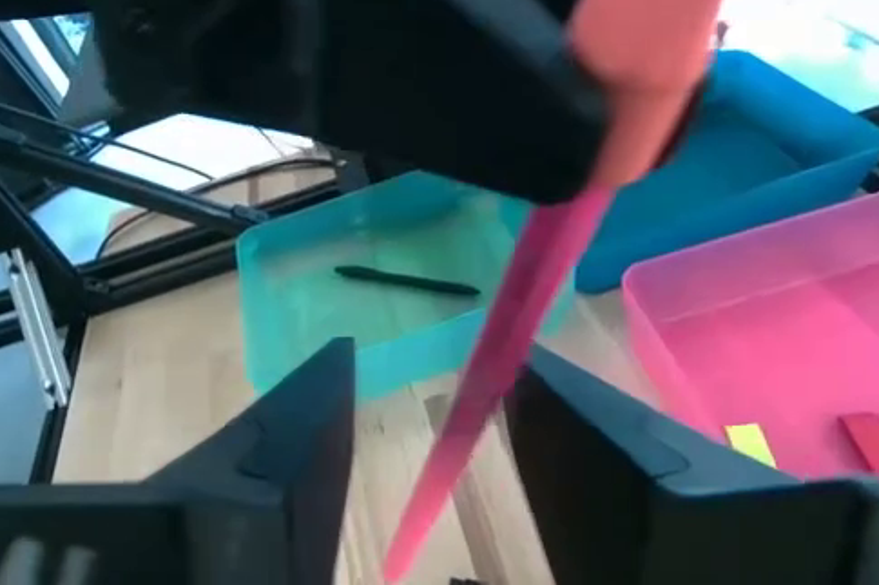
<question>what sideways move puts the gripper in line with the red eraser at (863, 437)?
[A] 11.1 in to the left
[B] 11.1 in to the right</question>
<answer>B</answer>
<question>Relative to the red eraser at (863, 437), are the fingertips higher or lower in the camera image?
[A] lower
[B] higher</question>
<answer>B</answer>
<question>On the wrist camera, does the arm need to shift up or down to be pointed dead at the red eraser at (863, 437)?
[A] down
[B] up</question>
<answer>A</answer>
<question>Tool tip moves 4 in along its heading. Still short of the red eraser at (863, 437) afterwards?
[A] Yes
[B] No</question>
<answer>A</answer>
